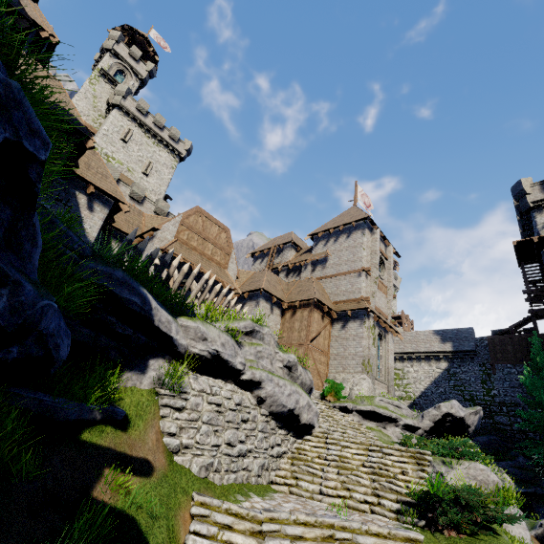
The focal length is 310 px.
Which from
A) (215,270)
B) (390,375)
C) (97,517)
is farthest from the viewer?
(390,375)

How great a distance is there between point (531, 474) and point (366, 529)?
999 inches

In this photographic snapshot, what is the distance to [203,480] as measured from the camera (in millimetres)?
8044

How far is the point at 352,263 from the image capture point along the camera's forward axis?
27.4 m

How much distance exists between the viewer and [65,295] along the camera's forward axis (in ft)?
16.8

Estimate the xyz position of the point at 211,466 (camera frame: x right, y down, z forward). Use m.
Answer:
(-1.62, 5.28, 8.39)

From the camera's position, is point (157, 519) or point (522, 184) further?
point (522, 184)

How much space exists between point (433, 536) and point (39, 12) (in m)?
32.0

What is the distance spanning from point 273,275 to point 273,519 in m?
21.6

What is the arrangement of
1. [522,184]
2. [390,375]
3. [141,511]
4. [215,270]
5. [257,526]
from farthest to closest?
[522,184] > [390,375] > [215,270] > [257,526] > [141,511]

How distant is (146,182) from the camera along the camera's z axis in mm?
41331

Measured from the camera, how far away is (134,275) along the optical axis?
314 inches

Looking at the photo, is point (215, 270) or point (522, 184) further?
point (522, 184)

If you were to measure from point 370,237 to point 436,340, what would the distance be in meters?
16.0

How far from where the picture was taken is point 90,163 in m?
16.9

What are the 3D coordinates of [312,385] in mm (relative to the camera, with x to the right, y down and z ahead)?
(2001, 5576, 14913)

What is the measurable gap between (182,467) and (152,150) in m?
43.6

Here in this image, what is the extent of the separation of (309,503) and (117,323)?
7.90 metres

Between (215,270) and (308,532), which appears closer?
(308,532)

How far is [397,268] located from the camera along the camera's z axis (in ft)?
238

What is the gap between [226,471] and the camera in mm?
8778

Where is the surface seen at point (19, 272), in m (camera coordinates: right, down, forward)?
(-2.62, 0.01, 3.30)

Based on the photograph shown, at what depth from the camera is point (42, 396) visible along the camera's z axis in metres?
5.22
